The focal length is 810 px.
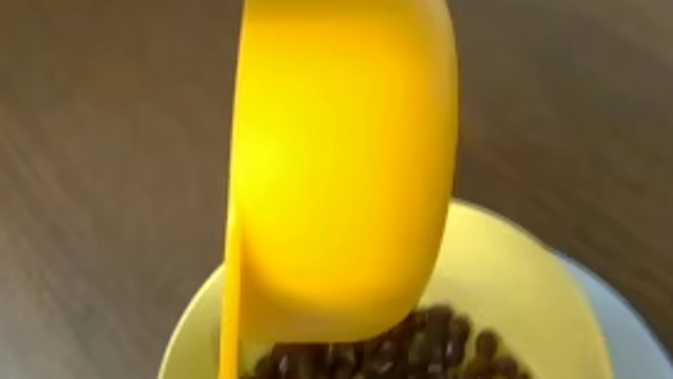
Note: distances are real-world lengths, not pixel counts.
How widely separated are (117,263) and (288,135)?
281mm

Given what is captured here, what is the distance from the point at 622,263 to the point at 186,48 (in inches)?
10.16

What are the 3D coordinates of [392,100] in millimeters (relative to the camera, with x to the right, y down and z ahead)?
(7, -12, 108)

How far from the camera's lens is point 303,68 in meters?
0.106

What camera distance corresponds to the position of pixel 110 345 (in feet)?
1.113

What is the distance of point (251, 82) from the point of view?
10.5 centimetres

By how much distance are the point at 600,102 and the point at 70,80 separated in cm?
28.5

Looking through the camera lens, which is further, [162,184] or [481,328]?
[162,184]

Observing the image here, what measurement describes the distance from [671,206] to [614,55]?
8.4cm

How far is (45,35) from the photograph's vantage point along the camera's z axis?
490 mm

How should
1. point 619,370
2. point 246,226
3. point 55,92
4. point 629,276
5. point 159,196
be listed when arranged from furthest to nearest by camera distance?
point 55,92, point 159,196, point 629,276, point 619,370, point 246,226

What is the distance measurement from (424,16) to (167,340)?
251 millimetres

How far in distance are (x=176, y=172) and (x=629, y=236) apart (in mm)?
205

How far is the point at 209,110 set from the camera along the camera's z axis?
414 mm

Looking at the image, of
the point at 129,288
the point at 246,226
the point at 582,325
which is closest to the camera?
the point at 246,226

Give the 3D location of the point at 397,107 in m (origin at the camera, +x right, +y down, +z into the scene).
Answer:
(0.008, -0.011, 0.108)

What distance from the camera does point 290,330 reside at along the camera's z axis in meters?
0.112

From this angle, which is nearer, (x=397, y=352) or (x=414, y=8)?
(x=414, y=8)

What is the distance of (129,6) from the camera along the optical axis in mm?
487

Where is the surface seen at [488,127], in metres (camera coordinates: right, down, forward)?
(0.066, -0.027, 0.365)

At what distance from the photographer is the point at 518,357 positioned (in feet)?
0.821

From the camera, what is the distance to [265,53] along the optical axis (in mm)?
106

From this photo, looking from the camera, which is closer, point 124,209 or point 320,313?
point 320,313
